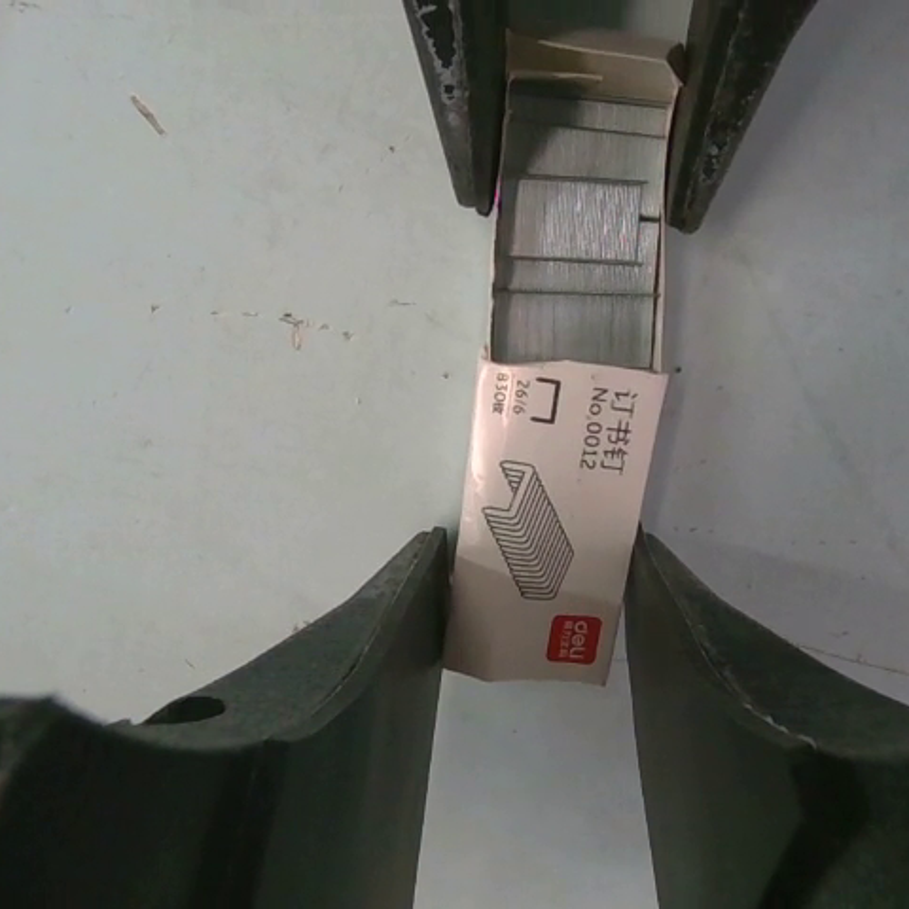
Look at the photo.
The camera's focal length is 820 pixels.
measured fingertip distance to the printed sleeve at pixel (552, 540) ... 2.0 cm
